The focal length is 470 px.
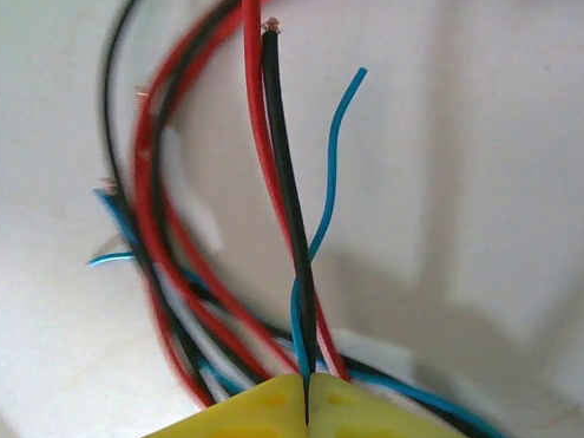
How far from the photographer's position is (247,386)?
0.422 feet

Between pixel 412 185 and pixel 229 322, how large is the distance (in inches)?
2.47

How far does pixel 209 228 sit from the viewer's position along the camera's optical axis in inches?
5.08

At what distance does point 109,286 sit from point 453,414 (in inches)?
4.28

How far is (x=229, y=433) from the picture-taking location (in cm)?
7.1

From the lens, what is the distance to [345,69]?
4.19 inches

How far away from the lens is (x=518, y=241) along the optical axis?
95mm

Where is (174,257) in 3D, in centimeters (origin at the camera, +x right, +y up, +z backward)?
(-3.3, -1.1, -13.0)

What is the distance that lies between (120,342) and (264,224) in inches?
2.71

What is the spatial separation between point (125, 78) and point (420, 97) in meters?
0.084

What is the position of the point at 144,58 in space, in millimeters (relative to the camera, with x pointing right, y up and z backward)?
(-41, 45, -131)

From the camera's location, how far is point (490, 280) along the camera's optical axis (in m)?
0.099

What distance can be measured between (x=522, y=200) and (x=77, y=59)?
130mm

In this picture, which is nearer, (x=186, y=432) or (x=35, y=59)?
(x=186, y=432)

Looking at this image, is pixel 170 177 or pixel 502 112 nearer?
pixel 502 112

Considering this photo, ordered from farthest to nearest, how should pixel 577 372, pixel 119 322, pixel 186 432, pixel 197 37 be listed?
pixel 119 322 → pixel 197 37 → pixel 577 372 → pixel 186 432

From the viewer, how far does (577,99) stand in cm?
8.7

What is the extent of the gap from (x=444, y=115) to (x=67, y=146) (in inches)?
4.54

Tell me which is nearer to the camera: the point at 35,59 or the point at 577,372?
the point at 577,372

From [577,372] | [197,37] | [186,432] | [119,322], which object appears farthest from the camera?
[119,322]

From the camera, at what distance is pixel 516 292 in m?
0.097

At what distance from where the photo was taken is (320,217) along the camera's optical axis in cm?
11.4

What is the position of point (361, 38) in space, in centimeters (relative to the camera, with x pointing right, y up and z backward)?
(1.6, 4.0, -10.4)
